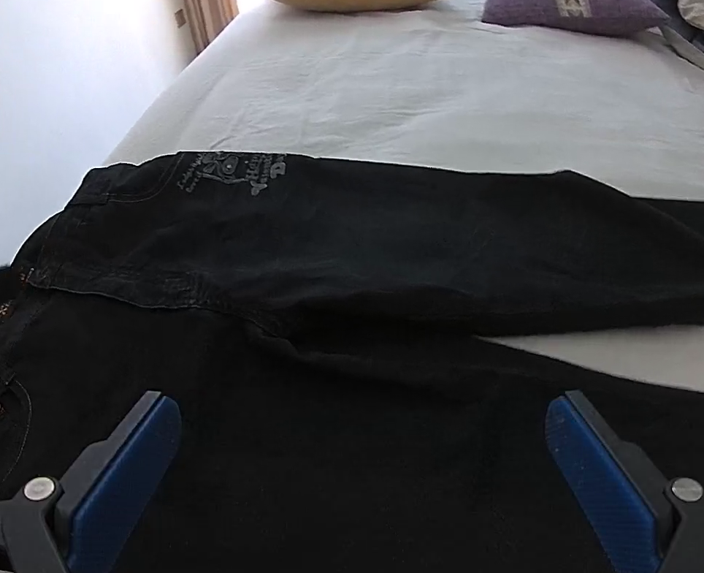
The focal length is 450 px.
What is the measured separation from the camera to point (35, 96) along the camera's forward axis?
1123 millimetres

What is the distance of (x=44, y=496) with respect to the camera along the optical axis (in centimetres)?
6.5

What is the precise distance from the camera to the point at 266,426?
251 mm

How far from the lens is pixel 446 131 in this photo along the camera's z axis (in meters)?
0.501

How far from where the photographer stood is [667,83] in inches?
23.81

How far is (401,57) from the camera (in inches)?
24.36

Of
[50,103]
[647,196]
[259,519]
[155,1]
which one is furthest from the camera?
[155,1]

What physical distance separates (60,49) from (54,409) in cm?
156.8

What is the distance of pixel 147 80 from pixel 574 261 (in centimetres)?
212.1

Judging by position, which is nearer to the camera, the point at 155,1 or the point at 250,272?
the point at 250,272

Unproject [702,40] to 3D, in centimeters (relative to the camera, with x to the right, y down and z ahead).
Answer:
(81.0, -55.4, 67.8)

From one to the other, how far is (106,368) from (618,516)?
11.77 inches

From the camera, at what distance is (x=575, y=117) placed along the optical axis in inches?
20.43

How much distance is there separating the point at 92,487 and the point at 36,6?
1.679 meters

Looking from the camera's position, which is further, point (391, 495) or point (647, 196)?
point (647, 196)

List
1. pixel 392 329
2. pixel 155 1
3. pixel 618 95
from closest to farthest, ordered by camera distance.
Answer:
pixel 392 329
pixel 618 95
pixel 155 1

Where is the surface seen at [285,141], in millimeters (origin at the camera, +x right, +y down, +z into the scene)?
(-74, -160, 476)

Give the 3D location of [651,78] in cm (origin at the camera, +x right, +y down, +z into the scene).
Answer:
(54.6, -37.1, 61.8)

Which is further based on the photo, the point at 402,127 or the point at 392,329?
the point at 402,127

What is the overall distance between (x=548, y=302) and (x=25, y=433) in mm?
381

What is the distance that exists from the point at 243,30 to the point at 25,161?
949mm

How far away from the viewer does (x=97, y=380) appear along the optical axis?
267mm

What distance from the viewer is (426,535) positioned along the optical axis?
0.210 meters
